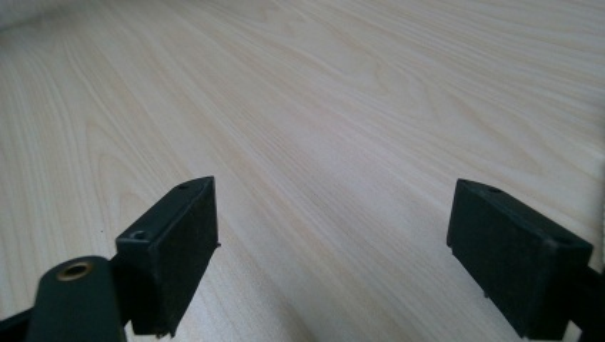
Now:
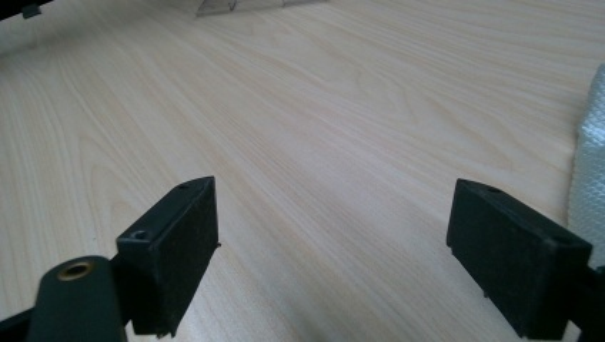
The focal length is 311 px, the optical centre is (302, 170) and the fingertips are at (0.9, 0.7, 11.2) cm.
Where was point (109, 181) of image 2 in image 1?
[117, 171]
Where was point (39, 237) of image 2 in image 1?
[45, 227]
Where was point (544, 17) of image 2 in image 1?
[575, 13]
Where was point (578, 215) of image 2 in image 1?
out of view
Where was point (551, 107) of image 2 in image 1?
[583, 110]
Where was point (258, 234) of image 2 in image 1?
[273, 232]
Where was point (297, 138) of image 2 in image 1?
[314, 133]
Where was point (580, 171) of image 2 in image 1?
out of view
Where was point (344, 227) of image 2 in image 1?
[363, 229]
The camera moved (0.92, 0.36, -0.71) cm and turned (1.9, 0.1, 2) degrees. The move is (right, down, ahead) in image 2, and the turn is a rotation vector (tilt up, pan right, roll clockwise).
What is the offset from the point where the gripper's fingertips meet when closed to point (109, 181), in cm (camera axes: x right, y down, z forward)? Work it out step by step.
In image 1: (117, 171)
Lens distortion: small
Corrected for the turn = (117, 171) rotated by (-1.9, -0.1, -2) degrees = (116, 188)
Shift in x = 116 - 109 = 7 px, too small to triangulate
Estimated depth ≈ 19.6 cm
Right of the camera = (x - centre x) · depth / focal length = (109 - 302) · 19.6 / 311 = -12.2 cm
Down from the camera = (y - centre y) · depth / focal length = (181 - 170) · 19.6 / 311 = 0.7 cm
Offset = (right, down, depth) - fingertips = (-12.2, 0.7, 19.6) - (0.9, 0.7, 11.2) = (-13.1, 0.0, 8.4) cm
Between the fingers? no
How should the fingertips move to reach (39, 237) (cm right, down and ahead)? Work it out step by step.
In image 1: (45, 227)
Lens distortion: small
Corrected for the turn = (45, 227) rotated by (-1.9, -0.1, -2) degrees = (45, 247)
Shift in y = 247 - 237 = 10 px
Pixels from centre = 247 - 170 = 77 px
Depth = (focal length · move down - pixels from centre · move ahead) / shift = (311 · 0.36 - 77 · (-0.71)) / 10 = (111.96 - (-54.67)) / 10 = 166.63 / 10 = 16.7 cm
Right of the camera ≈ -14.3 cm
Down from the camera ≈ 3.6 cm
Offset = (right, down, depth) - fingertips = (-14.3, 3.6, 16.7) - (0.9, 0.7, 11.2) = (-15.2, 2.9, 5.5) cm
Between the fingers? no
